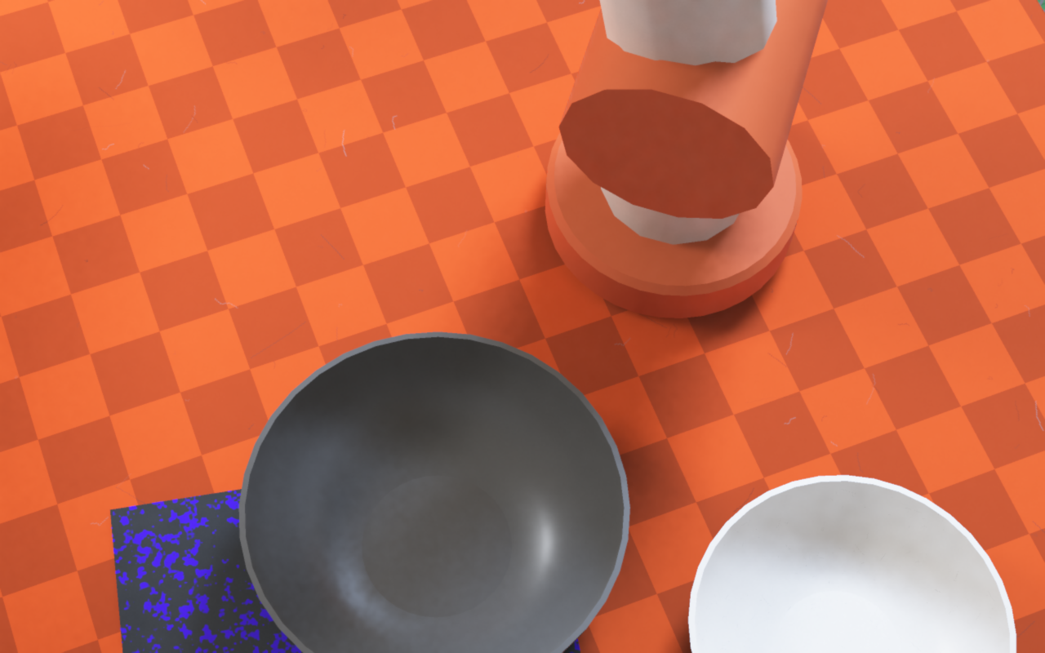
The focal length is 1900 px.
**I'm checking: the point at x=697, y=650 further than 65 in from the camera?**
no

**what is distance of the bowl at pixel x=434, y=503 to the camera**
roughly 39.5 in

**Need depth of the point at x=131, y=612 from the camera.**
roughly 38.5 in

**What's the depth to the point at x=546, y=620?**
roughly 37.9 in

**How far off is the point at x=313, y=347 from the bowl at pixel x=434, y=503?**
roughly 4.6 in

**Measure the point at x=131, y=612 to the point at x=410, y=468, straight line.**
roughly 6.4 in

